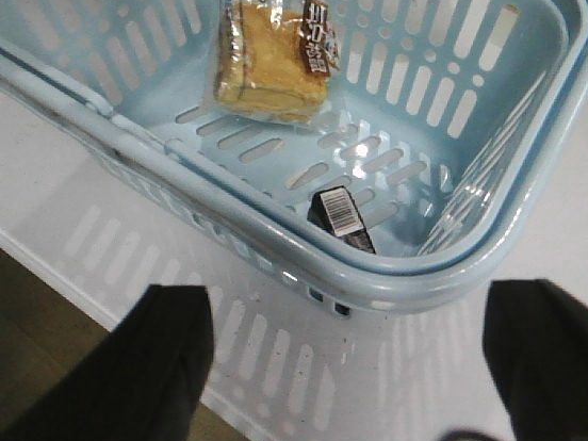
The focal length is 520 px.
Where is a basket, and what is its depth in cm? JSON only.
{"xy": [474, 37], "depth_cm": 34.3}
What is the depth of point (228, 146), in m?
0.431
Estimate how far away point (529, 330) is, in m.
0.092
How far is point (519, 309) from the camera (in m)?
0.097
